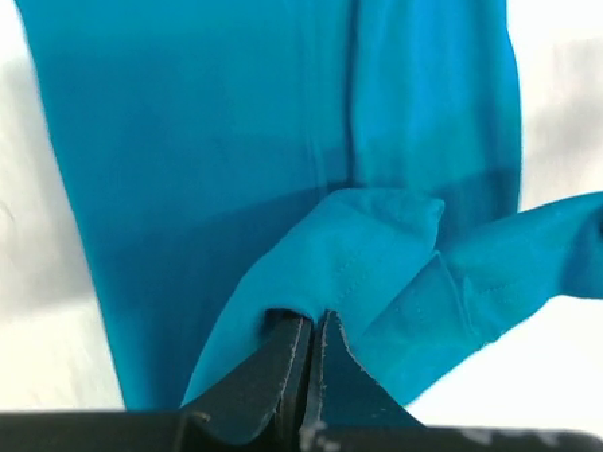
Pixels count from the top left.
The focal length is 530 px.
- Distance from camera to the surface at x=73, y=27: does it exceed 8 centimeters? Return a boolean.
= true
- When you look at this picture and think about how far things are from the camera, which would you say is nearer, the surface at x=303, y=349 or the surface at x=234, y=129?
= surface at x=303, y=349
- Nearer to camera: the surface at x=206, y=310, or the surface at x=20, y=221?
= surface at x=20, y=221
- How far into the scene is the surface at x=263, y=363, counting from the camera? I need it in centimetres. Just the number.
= 9.9
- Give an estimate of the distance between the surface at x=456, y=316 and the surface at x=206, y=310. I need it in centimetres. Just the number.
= 9.8
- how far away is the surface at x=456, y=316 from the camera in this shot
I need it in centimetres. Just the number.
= 19.3
